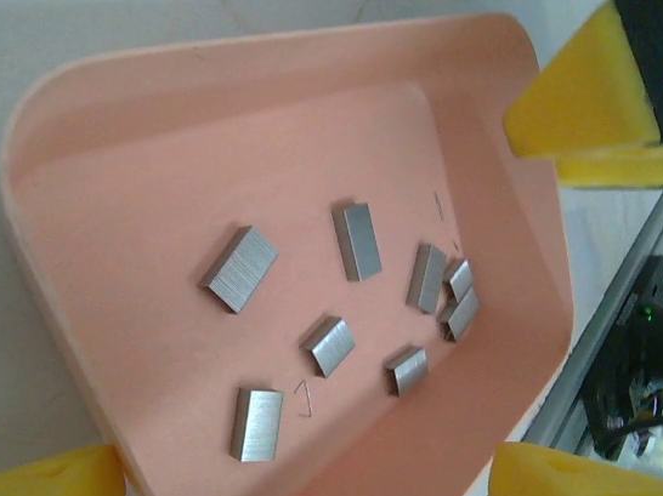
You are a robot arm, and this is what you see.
> In the picture from the camera on the wrist, what's the up/down difference between the staples at (361, 239) and the gripper's direction line in inches?
Up: 0.6 in.
> In the picture from the camera on the wrist, what's the up/down difference between the tray at (154, 158) and the gripper's direction line?
(1) down: 2.0 in
(2) up: 2.0 in
2
> By how much should the gripper move forward to bring its tips level with the staples at (361, 239)?
(1) 5.3 in
(2) 3.4 in
2
> How far to the left or right of where the gripper is pointing is the staples at (361, 239) in inches?
Right: 0.7 in.
